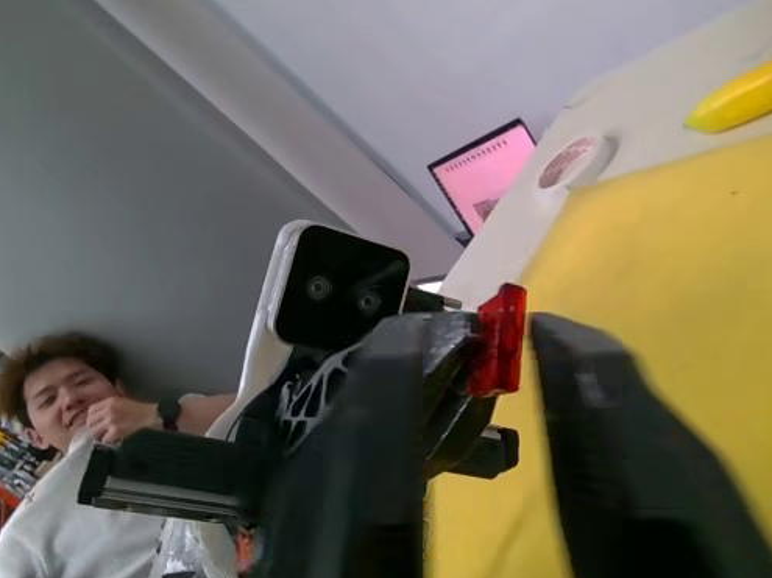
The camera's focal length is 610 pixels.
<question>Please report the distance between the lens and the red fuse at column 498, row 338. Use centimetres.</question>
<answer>I'd say 9.7 centimetres.</answer>
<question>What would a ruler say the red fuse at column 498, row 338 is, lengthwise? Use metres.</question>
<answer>It's 0.018 metres long.</answer>
